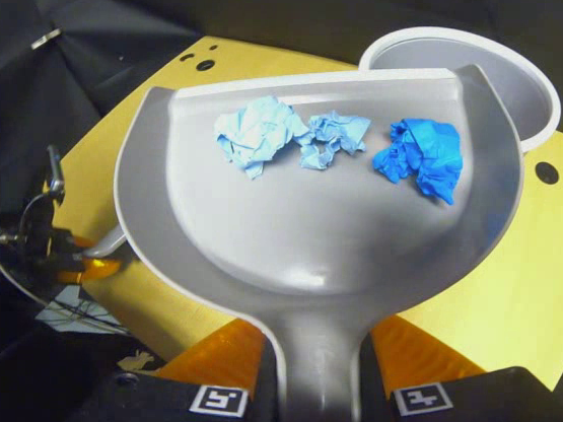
Relative to the camera, is the point at 272,183 nearer than the point at 366,374? Reply YES or NO.
NO
Depth of the glossy grey dustpan at pixel 309,238 from the viewer, in m?
0.160 metres
What is the depth value of the point at 310,61, in m?
0.492 metres
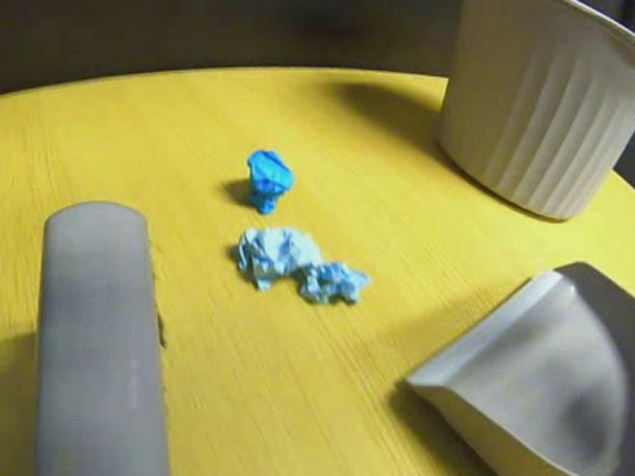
Relative to the camera, is the trash at pixel 297,262 nearer than the point at 211,469? Reply YES or NO.
NO
Depth of the point at 484,340 from the viewer, in m?
0.312 metres
What is the depth value of the point at 115,337, in m?
0.112 metres
